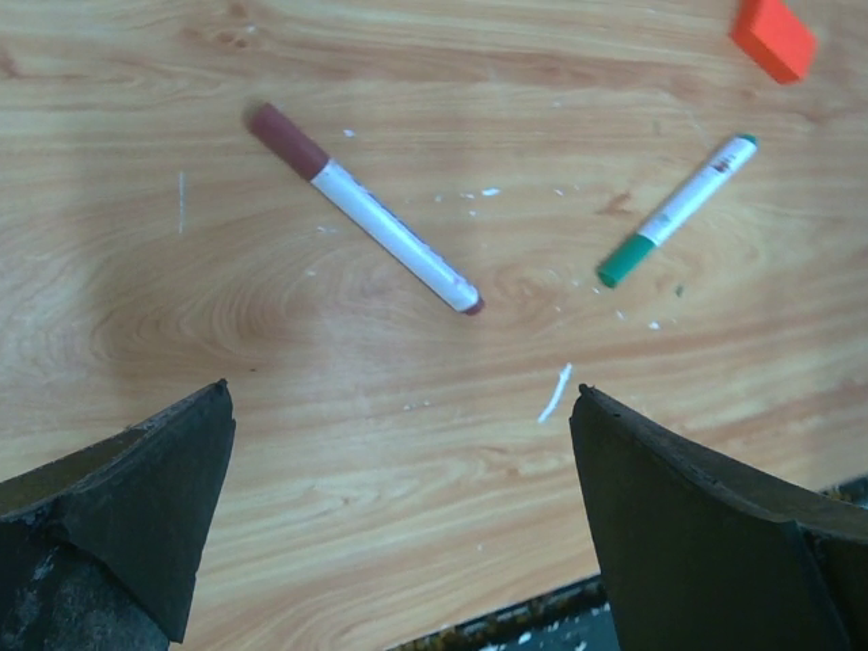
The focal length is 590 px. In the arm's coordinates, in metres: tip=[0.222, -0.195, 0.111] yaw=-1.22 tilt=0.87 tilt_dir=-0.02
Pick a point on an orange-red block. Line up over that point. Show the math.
Orange-red block: at (771, 34)
Going straight down, the gripper lands at: (303, 350)
Gap right in the image ≈ 0.245 m
Gap up in the image ≈ 0.162 m
Image right, in the arm's axes = (cos(yaw), sin(yaw)) = (cos(-1.22), sin(-1.22)) = (0.344, -0.939)
Image up, in the arm's axes = (-sin(yaw), cos(yaw)) = (0.939, 0.344)
Move = gap right * image right + gap up * image up = 0.245 * (0.344, -0.939) + 0.162 * (0.939, 0.344) = (0.236, -0.174) m
Target = tip + move = (0.222, -0.195) + (0.236, -0.174) = (0.458, -0.369) m
Distance to move = sqrt(0.236^2 + (-0.174)^2) = 0.293 m
Already lined up (within 0.02 m)? 0.293 >= 0.02, so no
